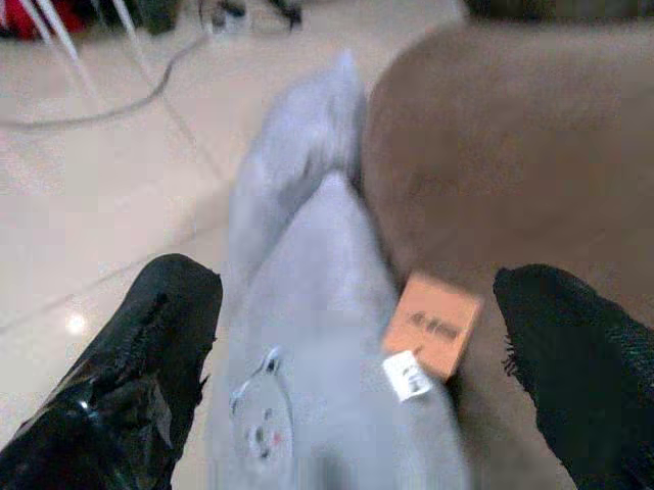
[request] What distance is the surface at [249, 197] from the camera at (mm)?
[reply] 387 mm
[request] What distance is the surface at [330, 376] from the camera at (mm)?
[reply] 203 mm
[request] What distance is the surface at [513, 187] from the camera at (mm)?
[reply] 255 mm
